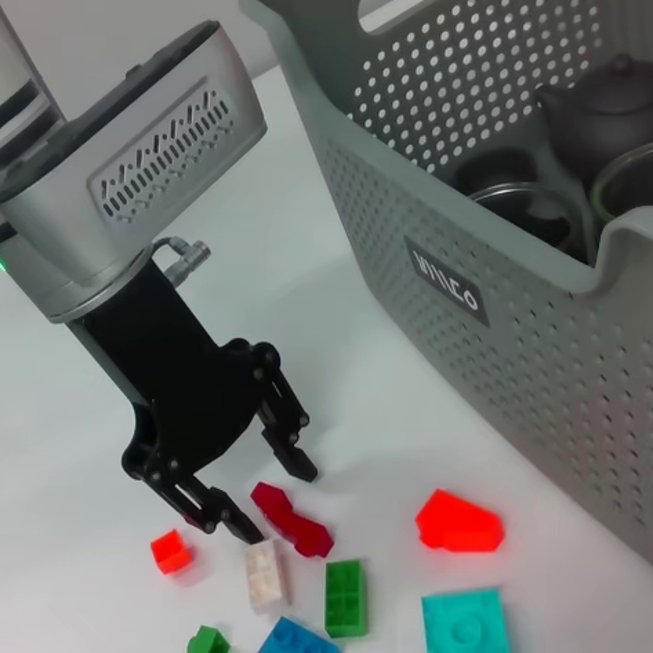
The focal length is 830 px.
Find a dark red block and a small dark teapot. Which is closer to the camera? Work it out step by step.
Dark red block: at (293, 518), depth ≈ 40.0 cm
Small dark teapot: at (603, 102), depth ≈ 48.7 cm
Compare the depths: 40.0 < 48.7
Answer: dark red block
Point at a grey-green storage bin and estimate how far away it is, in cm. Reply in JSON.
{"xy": [493, 308], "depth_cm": 31.7}
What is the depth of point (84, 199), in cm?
28.2
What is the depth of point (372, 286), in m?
0.483
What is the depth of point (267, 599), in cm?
37.7
